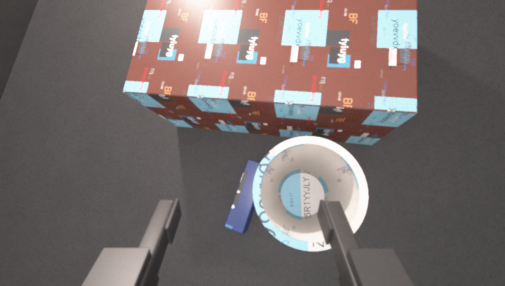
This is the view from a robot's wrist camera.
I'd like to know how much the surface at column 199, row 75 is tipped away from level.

0 degrees

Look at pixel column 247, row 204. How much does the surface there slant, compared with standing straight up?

90 degrees

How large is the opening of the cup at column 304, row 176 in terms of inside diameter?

6 cm

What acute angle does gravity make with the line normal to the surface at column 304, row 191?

0 degrees

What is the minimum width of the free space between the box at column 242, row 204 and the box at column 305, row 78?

3 cm

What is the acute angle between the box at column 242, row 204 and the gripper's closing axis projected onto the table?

71 degrees

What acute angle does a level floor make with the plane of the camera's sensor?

16 degrees

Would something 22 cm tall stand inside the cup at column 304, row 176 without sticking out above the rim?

no

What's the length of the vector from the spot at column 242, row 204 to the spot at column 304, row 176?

7 cm

